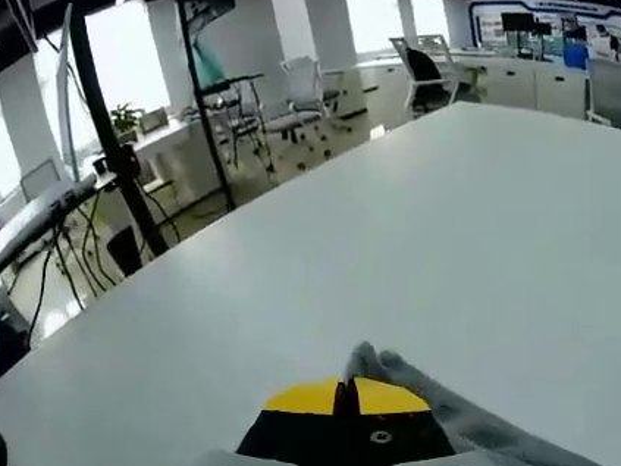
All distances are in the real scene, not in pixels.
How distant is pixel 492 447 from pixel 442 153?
16.16 inches

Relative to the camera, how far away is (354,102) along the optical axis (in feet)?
11.915

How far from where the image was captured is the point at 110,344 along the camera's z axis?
0.787 ft

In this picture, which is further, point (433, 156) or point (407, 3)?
point (407, 3)

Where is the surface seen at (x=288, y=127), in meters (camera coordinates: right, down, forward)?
(-0.203, -0.925, 2.613)

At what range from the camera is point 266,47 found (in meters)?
3.993

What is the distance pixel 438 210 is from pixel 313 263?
0.140 metres

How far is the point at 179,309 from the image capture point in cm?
26.3

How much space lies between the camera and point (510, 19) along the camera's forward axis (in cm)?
344.6

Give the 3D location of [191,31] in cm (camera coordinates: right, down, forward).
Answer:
(-64.7, -105.0, 129.4)

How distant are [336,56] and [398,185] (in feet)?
12.972

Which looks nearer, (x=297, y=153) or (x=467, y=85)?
(x=467, y=85)

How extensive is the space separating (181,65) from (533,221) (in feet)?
14.739

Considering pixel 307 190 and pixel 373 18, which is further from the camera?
pixel 373 18

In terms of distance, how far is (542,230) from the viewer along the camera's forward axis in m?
0.231

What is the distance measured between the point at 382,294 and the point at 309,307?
0.184ft

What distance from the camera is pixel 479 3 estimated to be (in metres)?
4.551

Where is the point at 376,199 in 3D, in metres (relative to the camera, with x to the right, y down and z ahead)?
(0.075, -0.039, 0.349)

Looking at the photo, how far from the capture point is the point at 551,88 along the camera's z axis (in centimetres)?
151.3

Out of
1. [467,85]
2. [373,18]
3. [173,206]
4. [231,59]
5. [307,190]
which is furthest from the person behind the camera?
[373,18]

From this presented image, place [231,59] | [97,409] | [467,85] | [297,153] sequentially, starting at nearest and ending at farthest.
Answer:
[97,409]
[467,85]
[297,153]
[231,59]

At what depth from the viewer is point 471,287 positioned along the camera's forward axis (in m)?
0.204

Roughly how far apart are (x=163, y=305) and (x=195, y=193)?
8.514ft
